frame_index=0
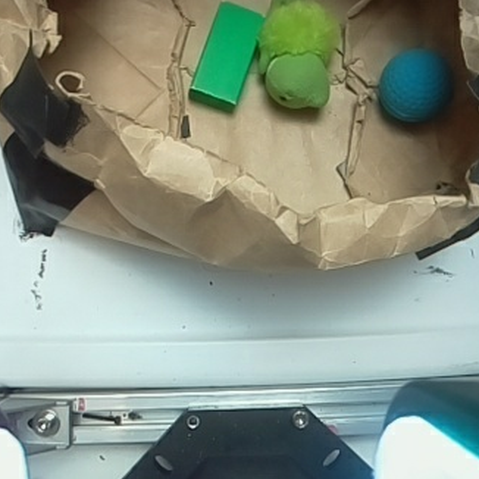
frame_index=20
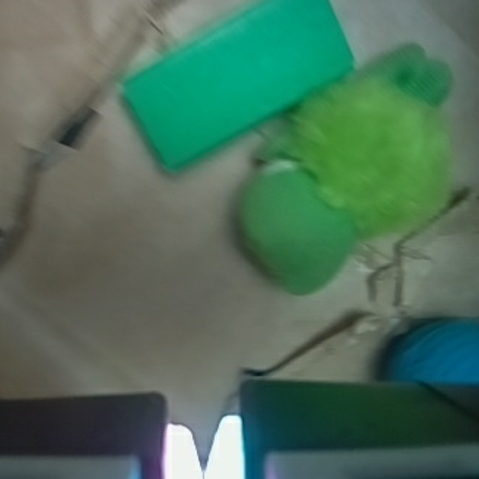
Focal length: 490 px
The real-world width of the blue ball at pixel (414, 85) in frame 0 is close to 4.0 cm.
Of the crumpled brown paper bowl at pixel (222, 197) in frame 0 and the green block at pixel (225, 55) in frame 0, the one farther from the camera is the green block.
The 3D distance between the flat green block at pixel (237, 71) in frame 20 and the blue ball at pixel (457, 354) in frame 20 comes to 10.6 cm.
